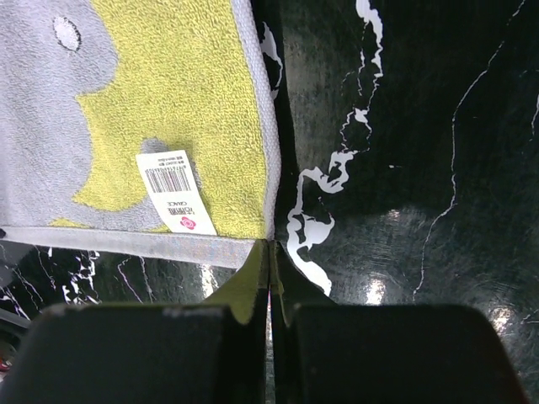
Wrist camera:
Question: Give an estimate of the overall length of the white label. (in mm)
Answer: ~46 millimeters

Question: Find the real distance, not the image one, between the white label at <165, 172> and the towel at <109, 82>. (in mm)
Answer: ~49 millimeters

